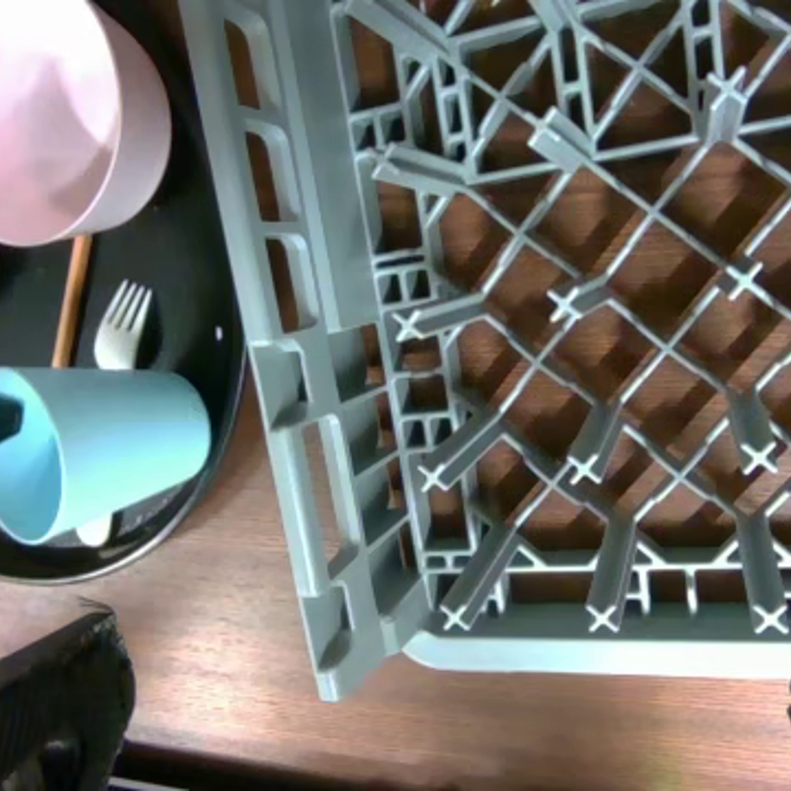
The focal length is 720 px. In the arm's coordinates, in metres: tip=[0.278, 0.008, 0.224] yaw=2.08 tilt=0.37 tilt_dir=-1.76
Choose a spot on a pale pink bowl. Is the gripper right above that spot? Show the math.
Pale pink bowl: pixel (42, 97)
Where the gripper would land: (617, 376)
Error right in the image ~ -0.292 m
Error up in the image ~ 0.132 m
Image right, in the arm's axes = (cos(yaw), sin(yaw)) = (cos(2.08), sin(2.08)) = (-0.487, 0.873)
Image up, in the arm's axes = (-sin(yaw), cos(yaw)) = (-0.873, -0.487)
Move = error right * image right + error up * image up = -0.292 * (-0.487, 0.873) + 0.132 * (-0.873, -0.487) = (0.027, -0.319) m
Target = tip + move = (0.278, 0.008) + (0.027, -0.319) = (0.305, -0.311) m
Length of the move = sqrt(0.027**2 + (-0.319)**2) = 0.320 m
Lined up (within 0.02 m)? 0.320 >= 0.02, so no
